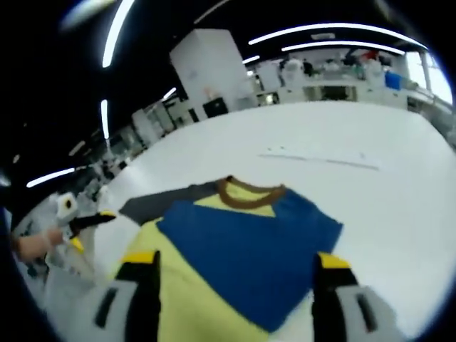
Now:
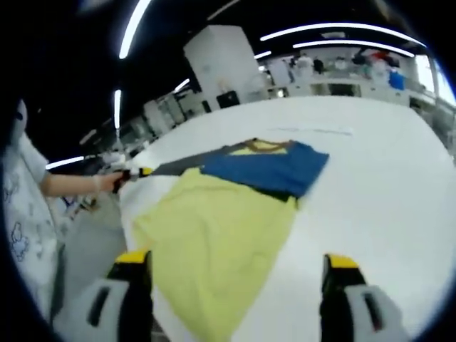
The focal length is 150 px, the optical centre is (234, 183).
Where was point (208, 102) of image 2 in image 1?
[195, 110]
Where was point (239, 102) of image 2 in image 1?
[227, 111]
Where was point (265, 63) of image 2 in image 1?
[253, 68]
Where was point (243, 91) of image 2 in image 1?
[231, 98]
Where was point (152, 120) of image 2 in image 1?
[141, 130]
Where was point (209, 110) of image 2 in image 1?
[197, 119]
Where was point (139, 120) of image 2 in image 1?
[128, 129]
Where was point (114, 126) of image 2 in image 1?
[103, 136]
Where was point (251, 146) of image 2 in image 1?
[224, 194]
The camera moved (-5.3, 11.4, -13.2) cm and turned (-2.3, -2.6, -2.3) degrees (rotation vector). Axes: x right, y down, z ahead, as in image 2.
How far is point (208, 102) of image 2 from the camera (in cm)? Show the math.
Same point in image 1: (195, 110)
Lens distortion: too large to triangulate
Depth by eye ≈ 285.3 cm
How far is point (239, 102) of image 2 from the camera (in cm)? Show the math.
Same point in image 1: (227, 111)
Lens distortion: too large to triangulate
Depth by eye ≈ 248.1 cm
